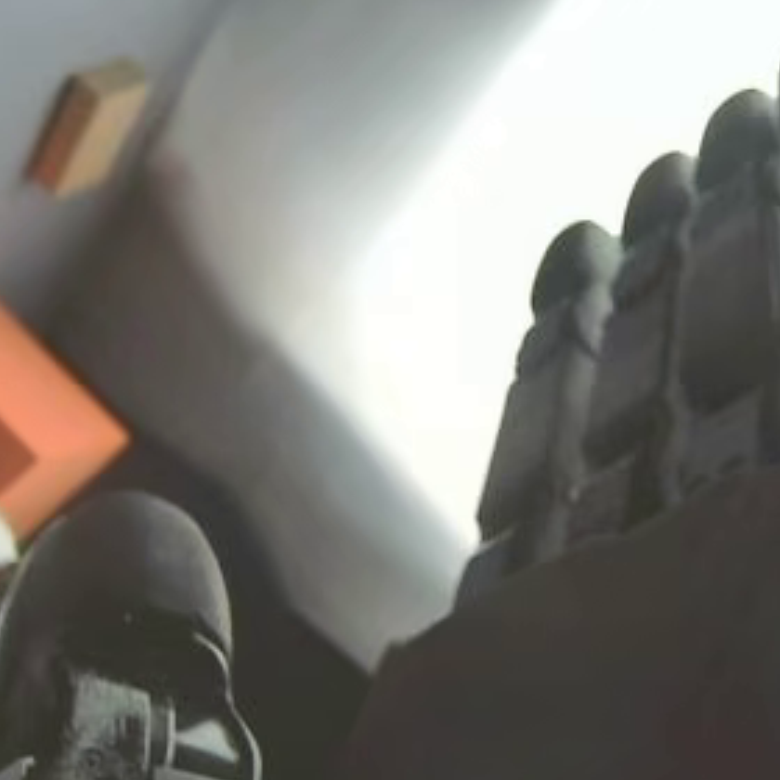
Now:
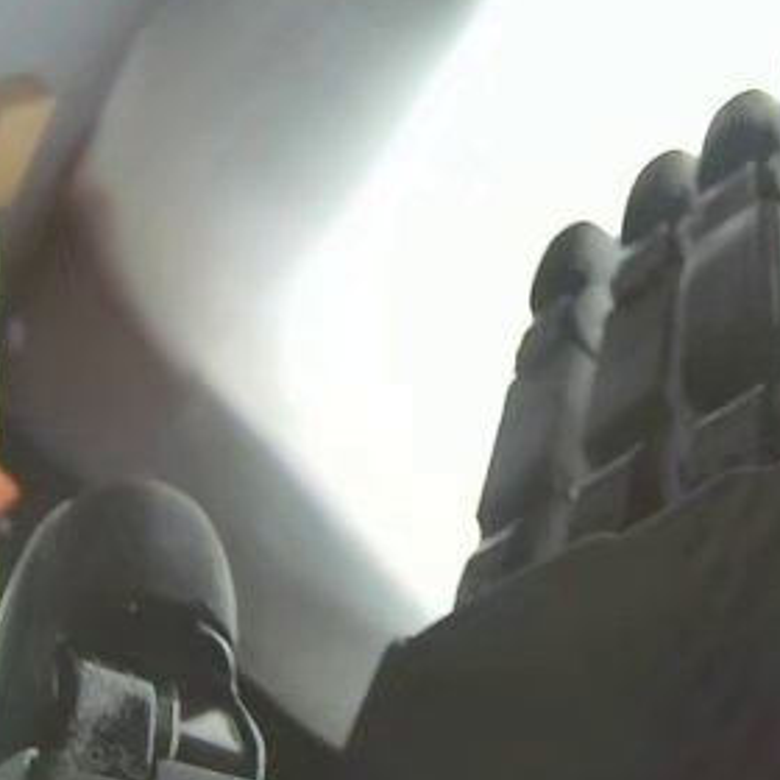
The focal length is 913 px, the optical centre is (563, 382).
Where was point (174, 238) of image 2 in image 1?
[250, 209]
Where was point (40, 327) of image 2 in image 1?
[120, 294]
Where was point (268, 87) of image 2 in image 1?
[348, 68]
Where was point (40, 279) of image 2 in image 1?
[121, 249]
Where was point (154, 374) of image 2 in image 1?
[226, 338]
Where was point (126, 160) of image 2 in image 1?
[205, 134]
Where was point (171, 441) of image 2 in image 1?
[241, 401]
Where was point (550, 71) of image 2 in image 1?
[626, 57]
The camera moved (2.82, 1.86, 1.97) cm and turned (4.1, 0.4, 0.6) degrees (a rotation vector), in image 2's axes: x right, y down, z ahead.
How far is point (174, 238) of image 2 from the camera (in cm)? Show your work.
Same point in image 1: (250, 209)
Lens distortion: small
With the camera's turn undone = (250, 209) rotated by (-4.1, -0.4, -0.6) degrees = (245, 279)
Parallax in x = 245 - 174 = 71 px
Pixels from centre = 245 - 563 = -318 px
Depth = (focal length * move right - pixels from centre * move ahead) / parallax = (913 * 2.82 - (-318) * 1.97) / 71 = (2574.66 - (-626.46)) / 71 = 3201.12 / 71 = 45.1 cm
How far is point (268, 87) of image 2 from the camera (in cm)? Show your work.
Same point in image 1: (348, 68)
Lens distortion: small
With the camera's turn undone = (348, 68) rotated by (-4.1, -0.4, -0.6) degrees = (343, 141)
Parallax in x = 343 - 268 = 75 px
Pixels from centre = 343 - 563 = -220 px
Depth = (focal length * move right - pixels from centre * move ahead) / parallax = (913 * 2.82 - (-220) * 1.97) / 75 = (2574.66 - (-433.4)) / 75 = 3008.06 / 75 = 40.1 cm
